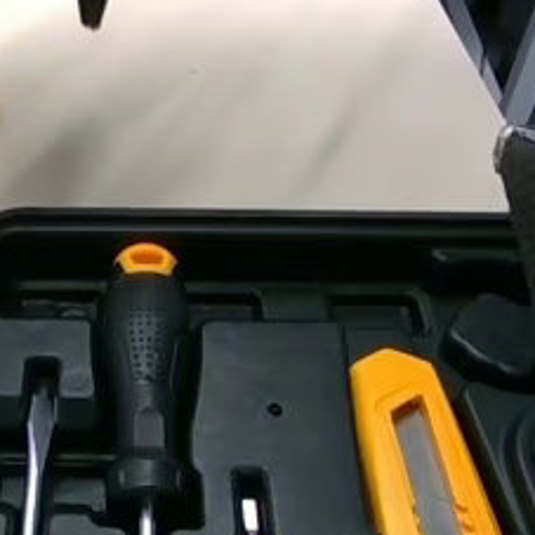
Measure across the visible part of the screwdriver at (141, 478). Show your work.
Physical span ≈ 2.1 cm
Edges: (108, 479), (192, 477)
Span in pixels = √((192 - 108)² + (479 - 477)²) = 84 px
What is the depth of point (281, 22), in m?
0.459
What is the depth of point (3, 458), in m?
0.236
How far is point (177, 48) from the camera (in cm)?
43.9
